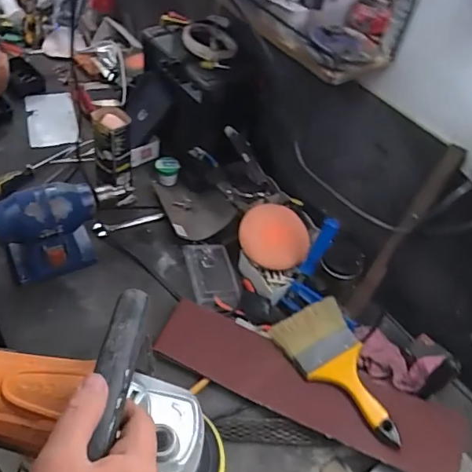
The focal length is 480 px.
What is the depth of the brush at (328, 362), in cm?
68.8
